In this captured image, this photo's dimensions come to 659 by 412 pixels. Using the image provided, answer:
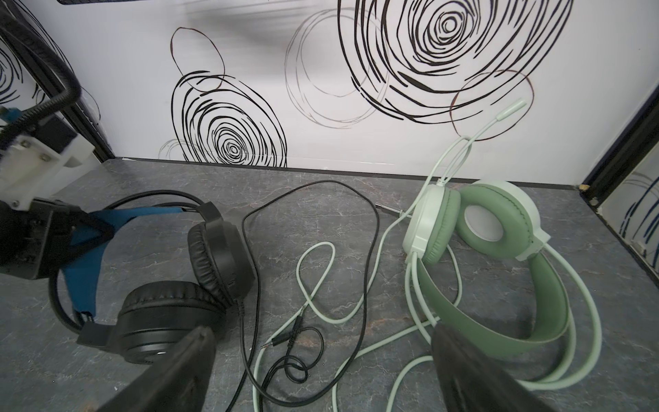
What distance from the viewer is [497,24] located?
13.27 inches

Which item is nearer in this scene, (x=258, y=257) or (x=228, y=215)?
(x=258, y=257)

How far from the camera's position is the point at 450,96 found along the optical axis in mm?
408

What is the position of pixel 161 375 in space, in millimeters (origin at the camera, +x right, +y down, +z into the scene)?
(-47, 46, 67)

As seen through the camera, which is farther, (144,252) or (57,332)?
(144,252)

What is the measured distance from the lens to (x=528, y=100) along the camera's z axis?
382 millimetres

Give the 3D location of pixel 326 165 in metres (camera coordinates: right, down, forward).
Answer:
(0.011, -0.088, 0.557)

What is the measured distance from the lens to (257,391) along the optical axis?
9.47 inches

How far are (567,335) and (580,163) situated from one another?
0.33 m

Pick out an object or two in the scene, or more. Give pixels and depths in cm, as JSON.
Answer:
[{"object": "mint-green headphones", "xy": [492, 228], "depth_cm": 30.4}]

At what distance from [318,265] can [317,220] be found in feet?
0.29

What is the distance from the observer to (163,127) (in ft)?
2.02

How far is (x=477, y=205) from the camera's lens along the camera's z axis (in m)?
0.31

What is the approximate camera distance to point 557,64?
1.135ft

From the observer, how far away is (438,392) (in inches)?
9.05

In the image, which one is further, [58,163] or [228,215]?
[228,215]

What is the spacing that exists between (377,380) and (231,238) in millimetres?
210

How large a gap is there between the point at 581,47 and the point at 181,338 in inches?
23.71
